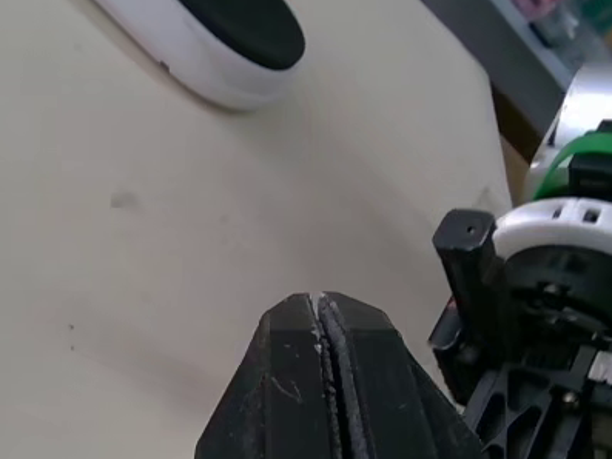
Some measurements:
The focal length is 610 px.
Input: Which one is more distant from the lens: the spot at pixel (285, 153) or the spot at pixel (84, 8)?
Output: spot at pixel (285, 153)
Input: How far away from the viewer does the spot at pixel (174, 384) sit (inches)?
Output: 6.1
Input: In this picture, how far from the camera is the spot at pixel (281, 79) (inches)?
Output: 9.8
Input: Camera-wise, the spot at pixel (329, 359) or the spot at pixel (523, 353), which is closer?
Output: spot at pixel (329, 359)
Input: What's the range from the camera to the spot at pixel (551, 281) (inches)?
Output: 6.4
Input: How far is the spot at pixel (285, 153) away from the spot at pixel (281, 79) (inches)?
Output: 1.2
